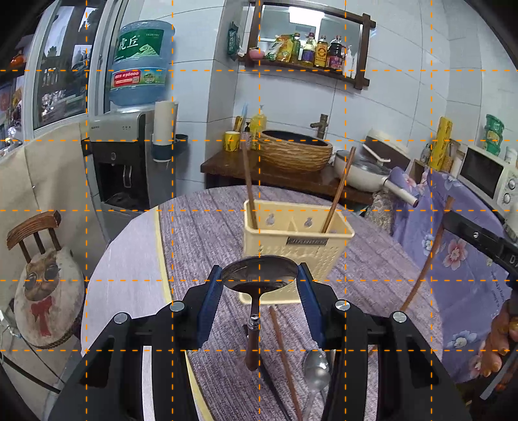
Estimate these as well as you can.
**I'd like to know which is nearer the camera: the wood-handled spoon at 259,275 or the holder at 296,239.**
wood-handled spoon

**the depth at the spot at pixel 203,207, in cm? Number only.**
52.4

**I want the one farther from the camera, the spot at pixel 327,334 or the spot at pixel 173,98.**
spot at pixel 173,98

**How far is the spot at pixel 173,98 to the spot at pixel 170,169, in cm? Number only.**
34.3

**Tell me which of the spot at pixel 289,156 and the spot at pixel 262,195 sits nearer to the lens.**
spot at pixel 262,195

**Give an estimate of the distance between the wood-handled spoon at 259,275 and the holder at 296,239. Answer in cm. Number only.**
12.6

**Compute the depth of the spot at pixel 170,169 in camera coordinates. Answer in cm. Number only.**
86.1

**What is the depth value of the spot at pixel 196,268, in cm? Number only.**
34.6

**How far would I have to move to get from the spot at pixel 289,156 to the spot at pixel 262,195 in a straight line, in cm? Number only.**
27.0

